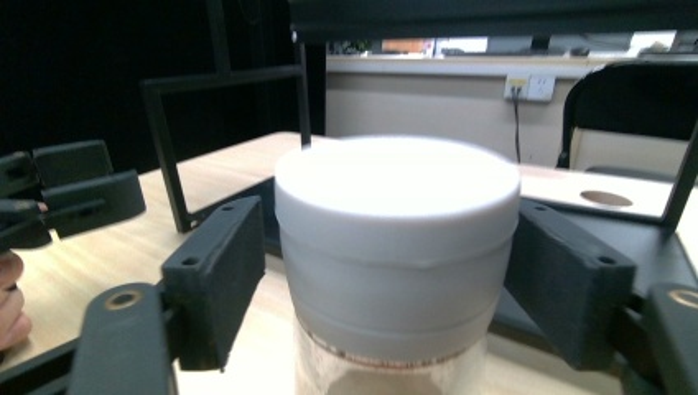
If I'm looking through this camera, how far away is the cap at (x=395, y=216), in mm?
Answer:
~75 millimeters
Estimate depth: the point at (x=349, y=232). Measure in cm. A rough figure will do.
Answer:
~7 centimeters
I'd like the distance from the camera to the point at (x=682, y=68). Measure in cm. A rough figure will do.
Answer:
~70 centimeters
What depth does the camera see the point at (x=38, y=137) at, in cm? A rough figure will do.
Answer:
~105 centimeters
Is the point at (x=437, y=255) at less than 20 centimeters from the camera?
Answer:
Yes
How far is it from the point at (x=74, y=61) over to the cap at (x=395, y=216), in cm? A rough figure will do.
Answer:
~138 centimeters
